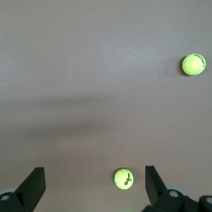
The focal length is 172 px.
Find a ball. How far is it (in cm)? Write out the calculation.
Pixel: (124, 179)
Opposite edges: (124, 168), (124, 189)
Size in pixels = 189 - 168 = 21 px
Physical size ~ 7.1 cm
Distance = focal length * physical size / size in pixels = 172 * 7.1 / 21 = 58.2 cm
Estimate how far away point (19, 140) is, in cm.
62.8
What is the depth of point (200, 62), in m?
0.510
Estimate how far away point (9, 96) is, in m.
0.596
